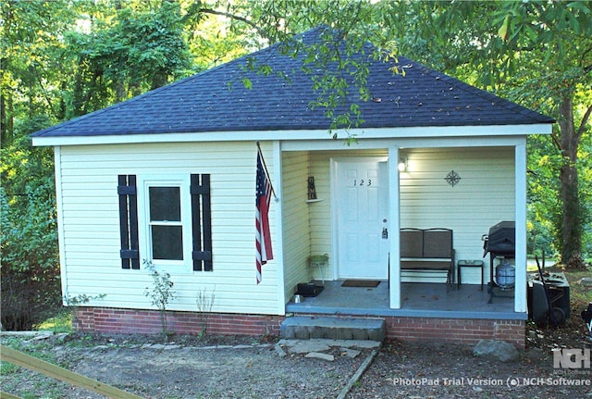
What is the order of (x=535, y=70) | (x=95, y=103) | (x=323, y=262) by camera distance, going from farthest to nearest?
(x=95, y=103) → (x=535, y=70) → (x=323, y=262)

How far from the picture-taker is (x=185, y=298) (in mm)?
9578

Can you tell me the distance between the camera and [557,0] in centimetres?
490

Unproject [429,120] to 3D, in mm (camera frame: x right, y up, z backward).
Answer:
(1779, 1047, -8461)

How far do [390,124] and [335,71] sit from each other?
6.30 ft

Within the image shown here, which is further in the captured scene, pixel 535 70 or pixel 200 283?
pixel 535 70

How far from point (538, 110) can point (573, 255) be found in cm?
476

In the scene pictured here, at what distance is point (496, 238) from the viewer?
9.09 metres

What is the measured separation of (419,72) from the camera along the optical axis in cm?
979

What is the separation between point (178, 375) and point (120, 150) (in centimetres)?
365

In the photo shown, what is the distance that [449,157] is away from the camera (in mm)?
10320

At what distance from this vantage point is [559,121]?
1623 cm

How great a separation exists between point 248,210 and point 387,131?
2295mm

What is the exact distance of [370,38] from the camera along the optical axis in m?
8.85

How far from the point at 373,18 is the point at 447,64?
20.1 feet

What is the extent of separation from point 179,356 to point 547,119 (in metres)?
5.68

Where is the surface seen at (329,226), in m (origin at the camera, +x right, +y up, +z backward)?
(0.58, -0.46, -10.86)

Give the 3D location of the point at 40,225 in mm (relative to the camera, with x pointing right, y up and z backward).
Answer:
(-5878, -595, -14609)

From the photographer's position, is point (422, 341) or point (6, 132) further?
point (6, 132)

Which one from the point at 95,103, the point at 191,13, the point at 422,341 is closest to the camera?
the point at 191,13

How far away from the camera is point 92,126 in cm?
977

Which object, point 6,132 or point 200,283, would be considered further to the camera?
point 6,132

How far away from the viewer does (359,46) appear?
7.89 metres
